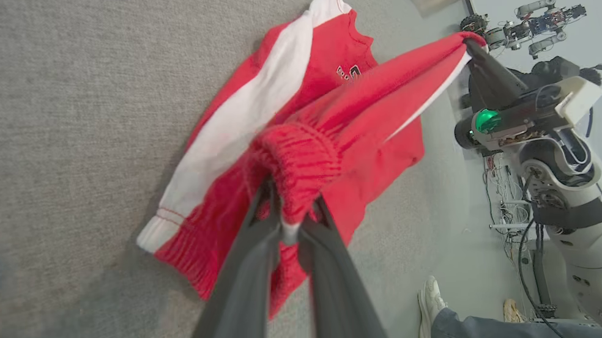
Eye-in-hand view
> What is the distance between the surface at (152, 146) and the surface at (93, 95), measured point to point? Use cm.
Around 3.1 cm.
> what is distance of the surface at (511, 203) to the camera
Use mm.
Around 2814 mm.
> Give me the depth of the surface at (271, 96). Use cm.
Around 18.0 cm.
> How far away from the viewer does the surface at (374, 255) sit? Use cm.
Around 27.8 cm.
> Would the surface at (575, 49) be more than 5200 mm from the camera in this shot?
No.
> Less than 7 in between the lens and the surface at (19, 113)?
Yes.
